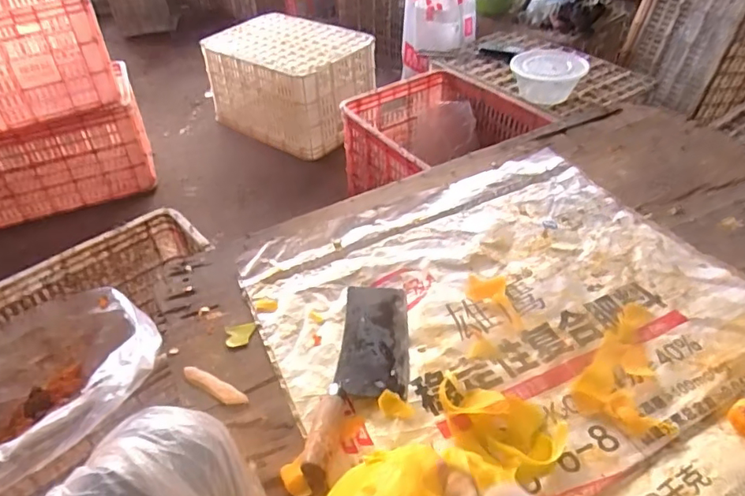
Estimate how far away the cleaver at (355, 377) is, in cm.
60.9
